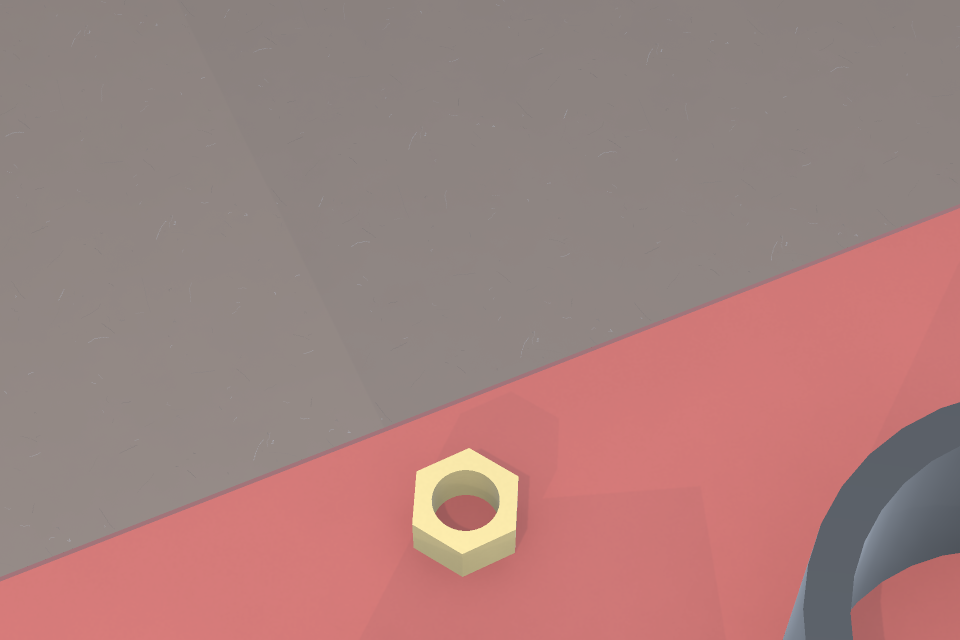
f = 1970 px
The camera sees the nut @ (x=458, y=482) at a depth of 0.375 m.
The point at (x=844, y=469) sits 0.382 m from the camera.
The distance between the lens and the point at (x=365, y=84) is 1.560 m.
The camera is separated from the point at (x=142, y=468) by 1.377 m.
In the comparison between the point at (x=915, y=426) and the point at (x=780, y=78), the closer to the camera is the point at (x=915, y=426).
In this image, the depth of the point at (x=463, y=306) is roughly 1.449 m.
The camera is separated from the point at (x=855, y=564) by 0.319 m.
